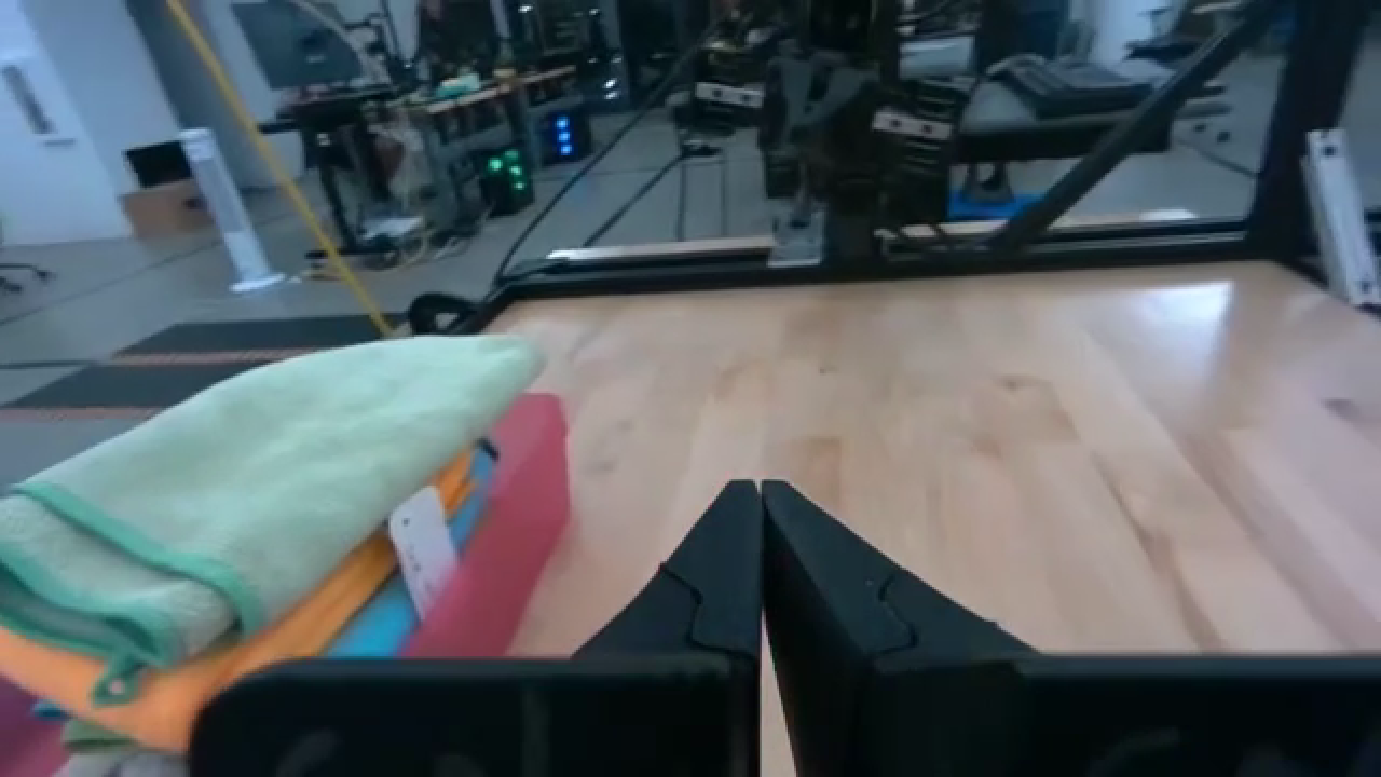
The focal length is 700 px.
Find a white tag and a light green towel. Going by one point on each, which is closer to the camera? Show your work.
White tag: at (419, 532), depth ~ 26.9 cm
Light green towel: at (175, 536), depth ~ 21.4 cm
Depths: 21.4 < 26.9
Closer: light green towel
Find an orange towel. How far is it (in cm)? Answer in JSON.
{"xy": [55, 672], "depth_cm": 20.8}
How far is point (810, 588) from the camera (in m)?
0.07
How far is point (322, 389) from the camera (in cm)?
29.2
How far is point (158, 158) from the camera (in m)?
5.51
